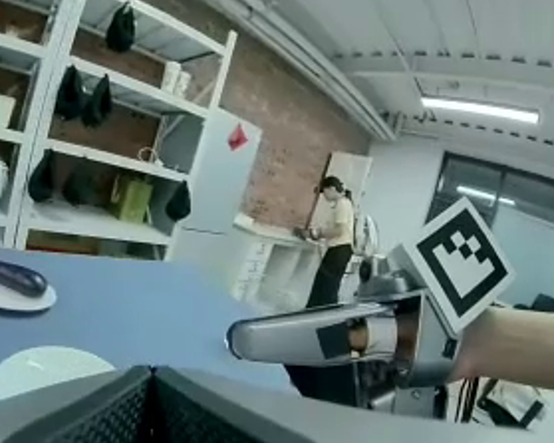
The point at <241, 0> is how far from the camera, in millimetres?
Estimated at 2146 mm.
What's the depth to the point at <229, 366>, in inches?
I'd estimate 17.2 in.
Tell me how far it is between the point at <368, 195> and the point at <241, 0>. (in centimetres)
Roughly 375.2 cm.
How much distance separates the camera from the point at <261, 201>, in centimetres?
About 343.5 cm.
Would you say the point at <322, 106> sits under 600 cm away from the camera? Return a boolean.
true
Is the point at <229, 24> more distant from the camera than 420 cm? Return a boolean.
false
